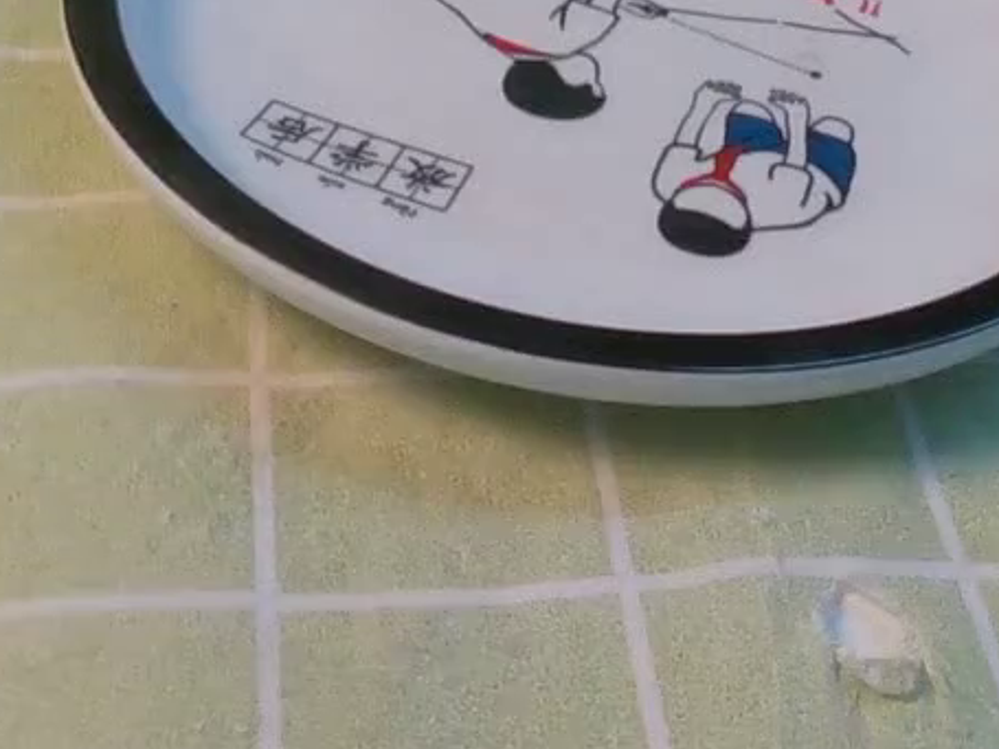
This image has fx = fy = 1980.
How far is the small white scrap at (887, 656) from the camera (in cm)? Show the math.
Real span ≈ 1.7 cm
Endpoints: (819, 607), (928, 686)
Span in pixels = √((928 - 819)² + (686 - 607)²) = 135 px
Depth = focal length × real span / span in pixels = 1980 × 1.7 / 135 = 24.9 cm
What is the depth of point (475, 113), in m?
0.33
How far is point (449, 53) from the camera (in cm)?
34.2
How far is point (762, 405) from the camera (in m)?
0.29
